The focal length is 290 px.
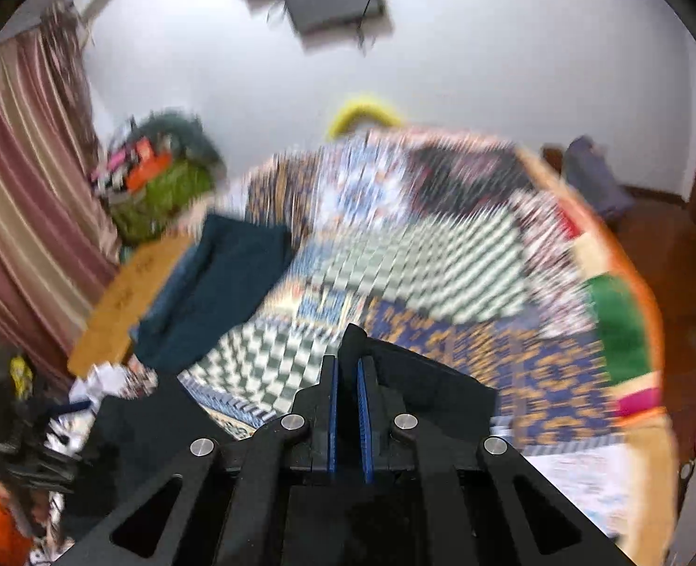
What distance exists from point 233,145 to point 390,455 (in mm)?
1777

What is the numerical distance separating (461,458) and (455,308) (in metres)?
0.29

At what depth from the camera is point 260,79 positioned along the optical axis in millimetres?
1148

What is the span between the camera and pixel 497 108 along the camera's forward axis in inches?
41.27

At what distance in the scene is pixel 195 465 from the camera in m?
0.05

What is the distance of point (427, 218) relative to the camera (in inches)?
18.71

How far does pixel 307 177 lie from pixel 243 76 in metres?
1.05

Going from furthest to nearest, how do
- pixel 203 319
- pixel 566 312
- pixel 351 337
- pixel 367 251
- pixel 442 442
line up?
pixel 203 319 > pixel 367 251 > pixel 566 312 > pixel 351 337 > pixel 442 442

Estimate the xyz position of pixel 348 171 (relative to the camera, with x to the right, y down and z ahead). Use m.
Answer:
(0.002, -0.252, 0.621)

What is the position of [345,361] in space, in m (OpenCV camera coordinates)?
(-0.001, 0.034, 0.124)

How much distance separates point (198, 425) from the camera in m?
0.23

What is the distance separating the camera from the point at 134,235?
1.47 m

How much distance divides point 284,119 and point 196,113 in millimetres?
569

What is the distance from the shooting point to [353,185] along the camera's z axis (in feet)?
1.97

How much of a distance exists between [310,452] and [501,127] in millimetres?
1527

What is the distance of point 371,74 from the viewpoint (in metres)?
1.07

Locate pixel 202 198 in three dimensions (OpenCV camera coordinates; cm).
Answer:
(-59.7, -35.3, 105.1)

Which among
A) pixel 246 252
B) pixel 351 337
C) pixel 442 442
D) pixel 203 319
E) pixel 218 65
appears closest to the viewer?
pixel 442 442

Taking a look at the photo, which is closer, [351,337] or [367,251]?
[351,337]

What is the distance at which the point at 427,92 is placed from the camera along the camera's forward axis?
1089mm

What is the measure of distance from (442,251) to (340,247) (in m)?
0.15

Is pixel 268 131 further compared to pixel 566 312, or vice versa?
pixel 268 131

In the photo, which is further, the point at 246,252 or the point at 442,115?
the point at 442,115
